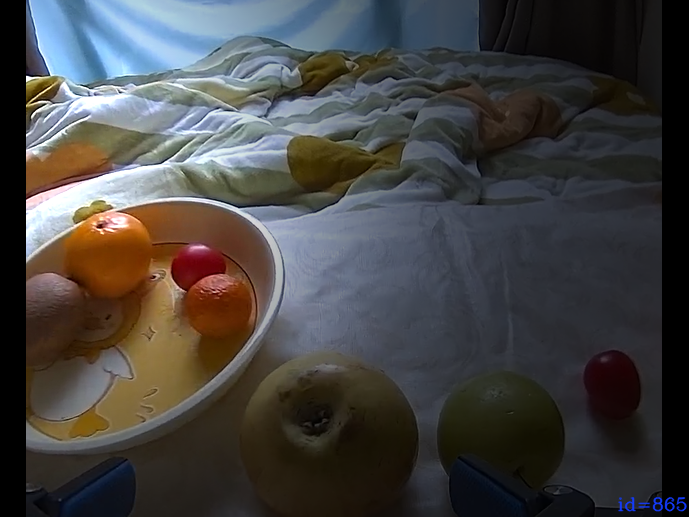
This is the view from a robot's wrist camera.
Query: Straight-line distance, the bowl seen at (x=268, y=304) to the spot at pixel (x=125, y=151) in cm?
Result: ~70.1 cm.
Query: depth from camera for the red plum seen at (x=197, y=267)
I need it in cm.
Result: ~28.5 cm.
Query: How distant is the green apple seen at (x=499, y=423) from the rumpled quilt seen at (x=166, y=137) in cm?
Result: ~81.4 cm.
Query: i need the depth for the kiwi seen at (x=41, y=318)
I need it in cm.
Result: ~24.5 cm.
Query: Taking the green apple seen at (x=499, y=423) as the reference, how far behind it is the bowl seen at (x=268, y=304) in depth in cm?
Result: ~7.7 cm.
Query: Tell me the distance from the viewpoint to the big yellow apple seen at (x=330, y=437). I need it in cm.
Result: ~16.7 cm.
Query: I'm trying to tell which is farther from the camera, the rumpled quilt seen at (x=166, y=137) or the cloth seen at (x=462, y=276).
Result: The rumpled quilt.
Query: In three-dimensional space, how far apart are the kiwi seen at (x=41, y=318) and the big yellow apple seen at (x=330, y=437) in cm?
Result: ~18.1 cm.
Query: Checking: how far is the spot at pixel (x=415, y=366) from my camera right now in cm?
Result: ~25.4 cm.
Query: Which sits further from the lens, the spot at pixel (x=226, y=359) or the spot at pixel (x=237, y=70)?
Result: The spot at pixel (x=237, y=70).
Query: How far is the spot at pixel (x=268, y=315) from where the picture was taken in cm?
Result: ~24.0 cm.
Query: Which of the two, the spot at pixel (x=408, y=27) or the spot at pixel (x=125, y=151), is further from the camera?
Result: The spot at pixel (x=408, y=27).
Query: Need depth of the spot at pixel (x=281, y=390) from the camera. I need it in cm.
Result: ~18.0 cm.
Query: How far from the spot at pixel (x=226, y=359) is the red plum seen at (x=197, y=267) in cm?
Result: ~6.1 cm.
